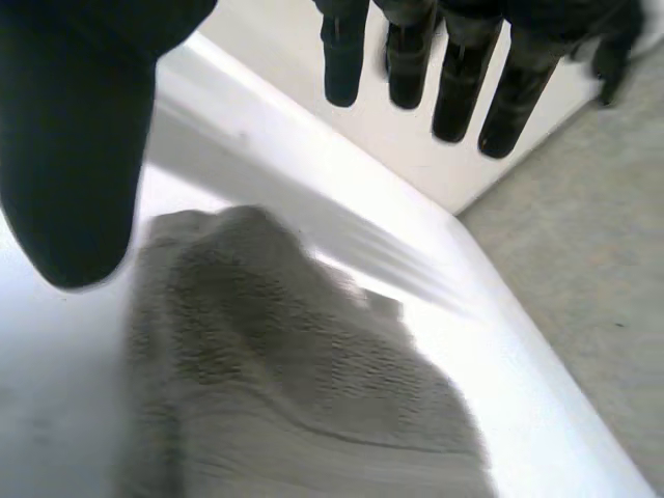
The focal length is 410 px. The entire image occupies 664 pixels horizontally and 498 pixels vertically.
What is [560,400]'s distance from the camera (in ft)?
1.599

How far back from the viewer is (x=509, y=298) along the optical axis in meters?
0.681

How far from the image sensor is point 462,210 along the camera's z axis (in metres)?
0.856

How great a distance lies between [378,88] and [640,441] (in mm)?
603

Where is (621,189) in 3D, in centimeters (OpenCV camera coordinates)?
(47.5, -9.1, 65.5)

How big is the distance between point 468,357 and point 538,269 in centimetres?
40.6

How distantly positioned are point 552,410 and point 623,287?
277 mm

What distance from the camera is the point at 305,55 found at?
1.853 ft

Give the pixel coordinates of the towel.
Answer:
[289, 394]

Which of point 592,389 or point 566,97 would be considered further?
point 566,97

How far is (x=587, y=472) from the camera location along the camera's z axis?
15.39 inches

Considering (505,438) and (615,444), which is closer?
(505,438)

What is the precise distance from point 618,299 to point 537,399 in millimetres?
281

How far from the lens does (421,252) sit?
1.662 ft

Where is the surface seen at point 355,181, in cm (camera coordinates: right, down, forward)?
(3.5, -8.3, 52.7)

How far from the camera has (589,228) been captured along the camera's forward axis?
2.199 feet

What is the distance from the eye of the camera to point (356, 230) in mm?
407

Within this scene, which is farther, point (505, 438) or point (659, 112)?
point (659, 112)
